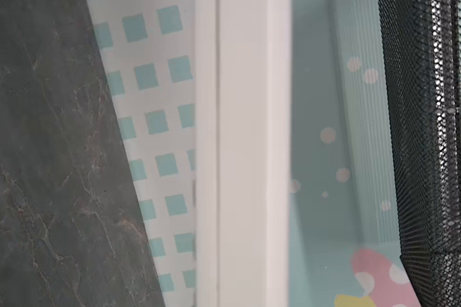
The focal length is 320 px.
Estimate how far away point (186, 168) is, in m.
0.480
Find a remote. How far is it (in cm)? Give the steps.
Position in the image: (242, 154)
Edge pixels: (195, 191), (288, 191)
Size in pixels = 288 - 195 = 93 px
Real size: about 1.7 cm
Distance from the camera = focal length * real size / size in pixels = 320 * 1.7 / 93 = 5.8 cm
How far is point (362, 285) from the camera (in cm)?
50.3
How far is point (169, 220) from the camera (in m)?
0.501
